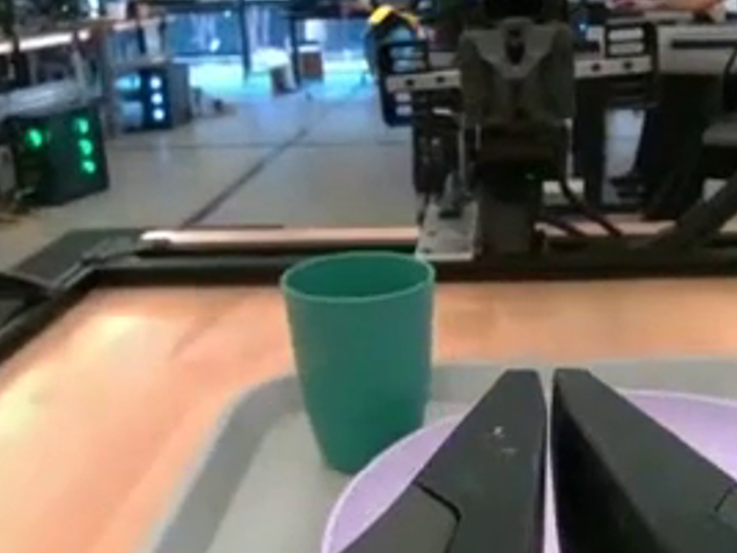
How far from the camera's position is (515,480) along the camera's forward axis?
74mm

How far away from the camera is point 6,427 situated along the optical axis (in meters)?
0.567

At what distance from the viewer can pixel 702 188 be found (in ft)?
3.471

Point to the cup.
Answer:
(358, 350)

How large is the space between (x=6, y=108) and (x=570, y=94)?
4944 mm

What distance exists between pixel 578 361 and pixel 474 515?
54.6 centimetres

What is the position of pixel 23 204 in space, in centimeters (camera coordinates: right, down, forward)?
(-184.6, -38.7, 503.0)

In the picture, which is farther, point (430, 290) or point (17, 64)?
point (17, 64)

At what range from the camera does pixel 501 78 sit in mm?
548

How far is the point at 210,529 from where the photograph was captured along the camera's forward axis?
0.436m

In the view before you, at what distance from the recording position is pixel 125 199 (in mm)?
4701

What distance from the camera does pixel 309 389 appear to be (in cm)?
47.0

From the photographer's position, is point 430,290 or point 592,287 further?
point 592,287

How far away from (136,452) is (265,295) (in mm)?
269

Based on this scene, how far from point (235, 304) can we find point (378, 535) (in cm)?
70.2

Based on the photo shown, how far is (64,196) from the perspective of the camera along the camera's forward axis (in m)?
5.152

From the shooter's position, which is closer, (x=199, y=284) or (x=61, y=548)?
(x=61, y=548)

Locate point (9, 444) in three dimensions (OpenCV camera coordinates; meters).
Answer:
(-0.208, 0.098, 0.547)
